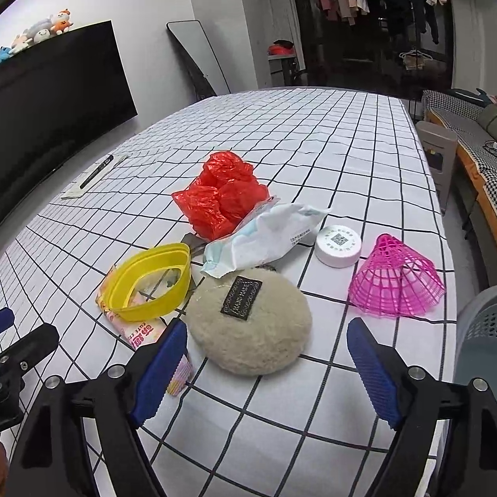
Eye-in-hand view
### Checking: how far is the small stool at (438,151) from my camera right now, in meters? Answer in JSON.
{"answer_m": 1.075}

### How wide does the hand have to open to take the white round lid at (338,246), in meters? Answer in JSON.
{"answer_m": 0.038}

### The red plastic bag at (222,193) or the white wipes pack at (266,239): which one is farther away from the camera? Answer in JSON.
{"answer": "red plastic bag"}

### Report the depth value at the white round lid at (338,246). In meters, please. Answer in JSON.
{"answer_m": 0.190}

